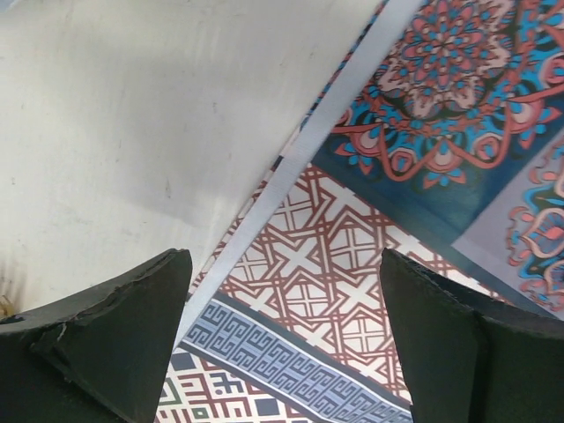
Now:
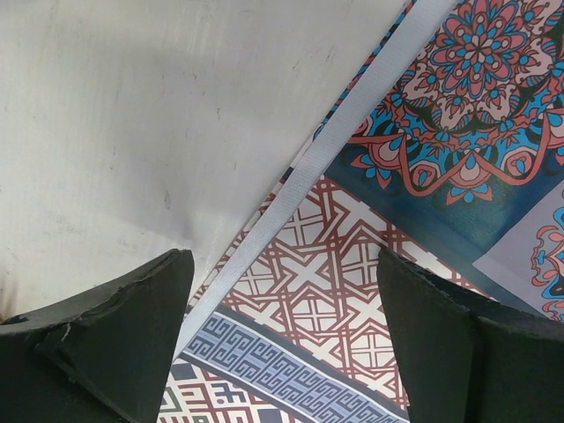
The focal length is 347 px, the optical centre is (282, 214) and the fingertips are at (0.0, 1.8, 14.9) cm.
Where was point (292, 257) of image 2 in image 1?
[284, 242]
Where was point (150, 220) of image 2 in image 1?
[152, 209]
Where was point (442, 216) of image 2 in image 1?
[421, 199]
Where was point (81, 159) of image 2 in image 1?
[89, 152]
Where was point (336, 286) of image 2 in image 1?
[325, 271]
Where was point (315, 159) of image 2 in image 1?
[303, 148]
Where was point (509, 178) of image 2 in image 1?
[479, 162]
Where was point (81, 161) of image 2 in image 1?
[89, 155]
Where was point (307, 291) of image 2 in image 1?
[299, 276]
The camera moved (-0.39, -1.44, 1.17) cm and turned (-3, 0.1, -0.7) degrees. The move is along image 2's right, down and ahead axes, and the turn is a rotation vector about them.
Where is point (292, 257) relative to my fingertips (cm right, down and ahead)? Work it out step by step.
Match in image 1: (284, 242)
Lens distortion: small
Corrected for the turn = (284, 242) rotated by (3, -0.1, 0.7) degrees = (283, 224)
Parallax in y = 224 - 257 = -33 px
Pixels from centre = 224 - 214 = 10 px
Depth = (focal length * move down - pixels from centre * move ahead) / parallax = (347 * (-1.44) - 10 * 1.17) / (-33) = (-499.68 - 11.7) / (-33) = -511.38 / (-33) = 15.5 cm
Right of the camera = (x - centre x) * depth / focal length = (292 - 282) * 15.5 / 347 = 0.4 cm
Down from the camera = (y - centre y) * depth / focal length = (257 - 214) * 15.5 / 347 = 1.9 cm
From the fingertips = (right, down, depth) - fingertips = (0.4, 1.9, 15.5) - (0.0, 1.8, 14.9) = (0.4, 0.1, 0.6) cm
Would closing now pinch that exact spot? yes
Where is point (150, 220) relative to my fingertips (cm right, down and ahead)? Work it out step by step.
Match in image 1: (152, 209)
Lens distortion: small
Corrected for the turn = (152, 209) rotated by (3, -0.1, 0.7) degrees = (151, 189)
Parallax in y = 189 - 220 = -31 px
Pixels from centre = 189 - 214 = -25 px
Depth = (focal length * move down - pixels from centre * move ahead) / parallax = (347 * (-1.44) - (-25) * 1.17) / (-31) = (-499.68 - (-29.25)) / (-31) = -470.43 / (-31) = 15.2 cm
Right of the camera = (x - centre x) * depth / focal length = (150 - 282) * 15.2 / 347 = -5.8 cm
Down from the camera = (y - centre y) * depth / focal length = (220 - 214) * 15.2 / 347 = 0.3 cm
From the fingertips = (right, down, depth) - fingertips = (-5.8, 0.3, 15.2) - (0.0, 1.8, 14.9) = (-5.8, -1.5, 0.3) cm
Would closing now pinch that exact spot? no
